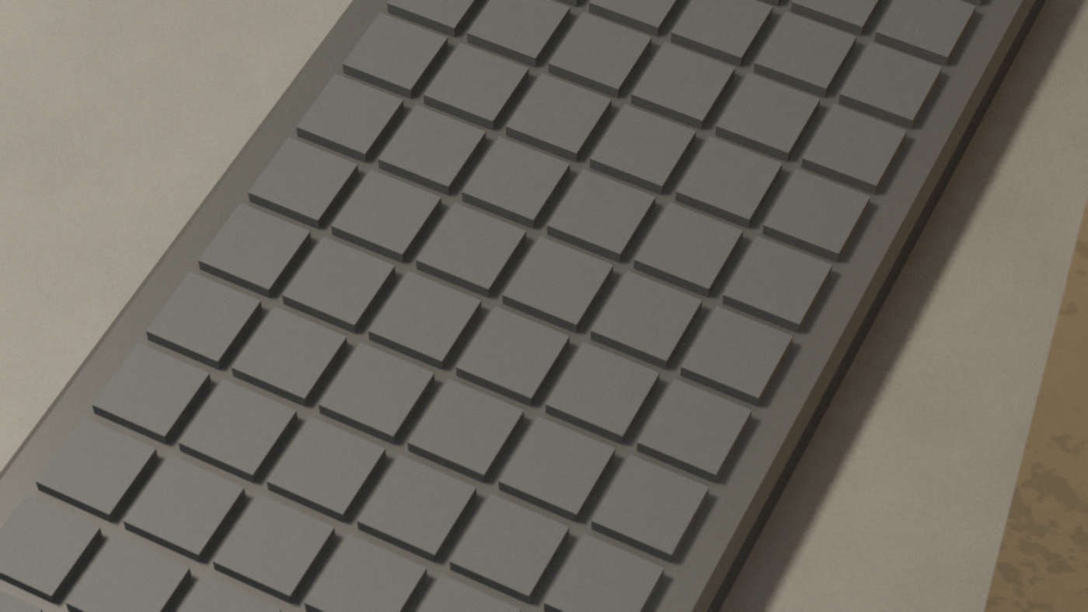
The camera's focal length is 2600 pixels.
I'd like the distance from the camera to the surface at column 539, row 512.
approximately 47.5 centimeters
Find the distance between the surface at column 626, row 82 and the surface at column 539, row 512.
approximately 10.5 centimeters
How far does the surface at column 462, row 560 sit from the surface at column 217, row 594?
approximately 4.4 centimeters
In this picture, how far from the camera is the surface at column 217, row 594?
approximately 46.3 centimeters
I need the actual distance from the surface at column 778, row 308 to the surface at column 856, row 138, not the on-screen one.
approximately 4.6 centimeters
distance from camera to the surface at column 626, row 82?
approximately 53.6 centimeters
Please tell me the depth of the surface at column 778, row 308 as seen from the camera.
approximately 49.9 centimeters
